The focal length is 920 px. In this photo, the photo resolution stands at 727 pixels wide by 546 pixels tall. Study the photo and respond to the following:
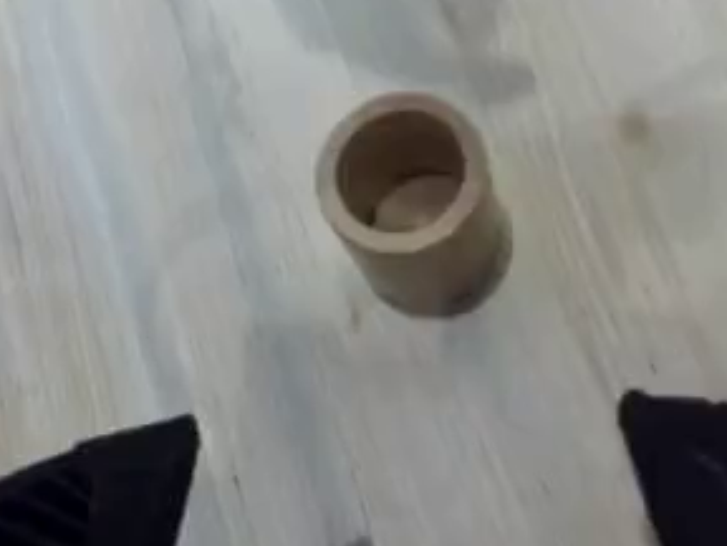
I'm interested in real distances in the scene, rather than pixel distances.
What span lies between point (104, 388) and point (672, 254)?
0.23 metres

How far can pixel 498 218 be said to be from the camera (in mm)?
335

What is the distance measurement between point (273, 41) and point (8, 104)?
4.90 inches

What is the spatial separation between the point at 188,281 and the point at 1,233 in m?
0.09

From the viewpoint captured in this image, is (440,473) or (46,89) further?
(46,89)

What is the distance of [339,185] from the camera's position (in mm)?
317

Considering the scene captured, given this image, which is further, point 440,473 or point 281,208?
point 281,208

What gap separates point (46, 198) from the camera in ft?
1.33

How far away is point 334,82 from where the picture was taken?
39.3 cm

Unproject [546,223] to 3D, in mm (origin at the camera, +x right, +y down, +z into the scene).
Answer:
(70, -19, 352)

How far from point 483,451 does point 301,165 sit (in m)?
0.14

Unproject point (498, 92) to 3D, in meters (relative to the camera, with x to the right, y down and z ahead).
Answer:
(0.055, -0.072, 0.375)

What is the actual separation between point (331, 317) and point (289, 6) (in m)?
0.14

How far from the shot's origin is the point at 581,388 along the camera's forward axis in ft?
1.07

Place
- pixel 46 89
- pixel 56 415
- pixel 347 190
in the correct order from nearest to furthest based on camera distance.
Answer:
1. pixel 347 190
2. pixel 56 415
3. pixel 46 89

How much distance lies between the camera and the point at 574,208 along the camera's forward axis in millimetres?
351

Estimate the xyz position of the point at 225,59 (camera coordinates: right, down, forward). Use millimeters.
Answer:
(-59, -92, 409)

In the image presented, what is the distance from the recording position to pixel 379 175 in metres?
0.34

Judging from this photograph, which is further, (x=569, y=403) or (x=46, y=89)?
(x=46, y=89)

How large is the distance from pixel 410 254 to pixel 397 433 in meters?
0.07

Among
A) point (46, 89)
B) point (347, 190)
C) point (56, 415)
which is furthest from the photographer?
point (46, 89)

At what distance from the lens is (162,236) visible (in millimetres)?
387

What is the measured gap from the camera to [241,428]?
1.153 feet
